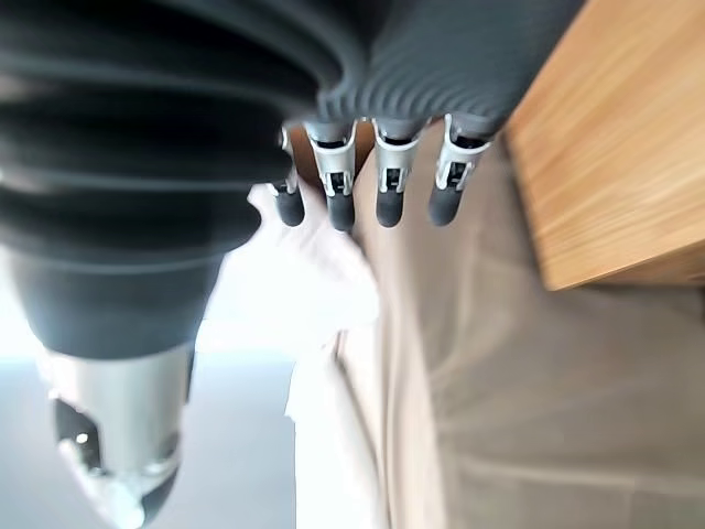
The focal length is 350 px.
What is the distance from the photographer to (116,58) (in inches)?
1.69

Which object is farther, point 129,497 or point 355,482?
point 355,482

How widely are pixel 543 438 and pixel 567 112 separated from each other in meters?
0.388

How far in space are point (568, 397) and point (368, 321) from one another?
281 mm

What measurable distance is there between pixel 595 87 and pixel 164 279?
1.625ft

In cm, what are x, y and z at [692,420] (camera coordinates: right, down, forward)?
(45.6, 17.8, 43.7)

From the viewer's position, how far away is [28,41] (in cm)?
4.0

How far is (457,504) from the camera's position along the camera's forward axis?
39.2 cm

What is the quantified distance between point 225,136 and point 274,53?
0.048 feet

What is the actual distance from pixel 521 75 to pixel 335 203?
0.333 ft

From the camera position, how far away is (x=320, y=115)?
0.249 ft

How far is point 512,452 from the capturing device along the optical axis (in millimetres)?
406

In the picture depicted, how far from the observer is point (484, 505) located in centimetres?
39.1

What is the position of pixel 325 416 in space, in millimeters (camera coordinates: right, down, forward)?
(-19, 255, 658)

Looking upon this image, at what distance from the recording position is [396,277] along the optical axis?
49.8cm

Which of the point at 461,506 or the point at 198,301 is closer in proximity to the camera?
the point at 198,301

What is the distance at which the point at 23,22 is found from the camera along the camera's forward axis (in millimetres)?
41

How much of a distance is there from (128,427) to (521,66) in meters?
0.106

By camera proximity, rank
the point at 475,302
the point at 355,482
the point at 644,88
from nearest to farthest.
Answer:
1. the point at 644,88
2. the point at 475,302
3. the point at 355,482

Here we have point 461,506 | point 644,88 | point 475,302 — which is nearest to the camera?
point 644,88

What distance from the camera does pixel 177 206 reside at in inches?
2.25

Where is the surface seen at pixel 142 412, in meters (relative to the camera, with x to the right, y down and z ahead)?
(-0.038, 0.026, 0.068)

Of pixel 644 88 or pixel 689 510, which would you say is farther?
pixel 689 510
